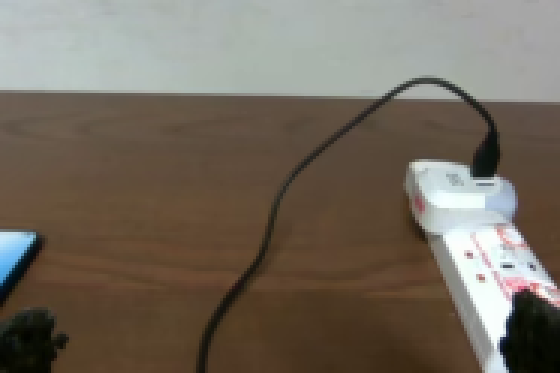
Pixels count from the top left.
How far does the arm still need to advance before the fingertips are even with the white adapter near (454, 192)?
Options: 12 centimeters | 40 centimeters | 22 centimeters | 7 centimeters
22 centimeters
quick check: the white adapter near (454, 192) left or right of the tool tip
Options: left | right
right
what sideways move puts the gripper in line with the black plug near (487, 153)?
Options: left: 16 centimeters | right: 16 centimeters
right: 16 centimeters
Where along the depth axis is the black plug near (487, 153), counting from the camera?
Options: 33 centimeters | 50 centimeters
33 centimeters
